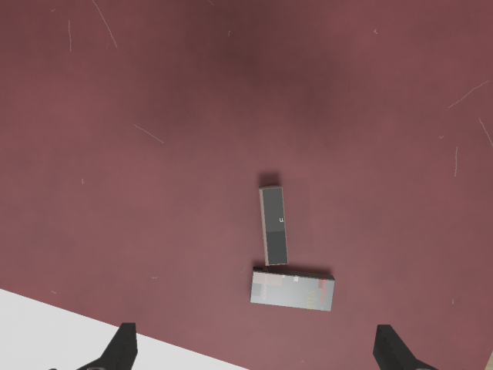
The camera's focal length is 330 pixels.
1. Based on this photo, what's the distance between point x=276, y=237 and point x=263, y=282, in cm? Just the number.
5
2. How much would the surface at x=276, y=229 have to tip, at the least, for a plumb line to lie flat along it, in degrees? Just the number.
90
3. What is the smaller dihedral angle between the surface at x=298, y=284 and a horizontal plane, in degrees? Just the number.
0
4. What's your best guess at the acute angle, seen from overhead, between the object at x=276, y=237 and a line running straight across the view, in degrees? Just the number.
85
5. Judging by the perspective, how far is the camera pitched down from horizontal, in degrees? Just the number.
84
